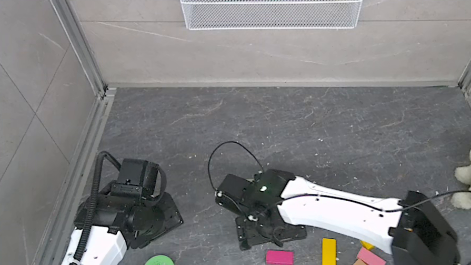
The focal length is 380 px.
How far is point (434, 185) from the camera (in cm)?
100.1
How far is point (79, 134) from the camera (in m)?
1.175
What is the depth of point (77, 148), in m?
1.146
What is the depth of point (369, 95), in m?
1.213
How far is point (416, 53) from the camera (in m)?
1.176
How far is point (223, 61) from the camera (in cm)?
120.8
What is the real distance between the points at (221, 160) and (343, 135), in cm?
35.9
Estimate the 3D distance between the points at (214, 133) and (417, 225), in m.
0.679
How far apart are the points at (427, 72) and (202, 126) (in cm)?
73.8
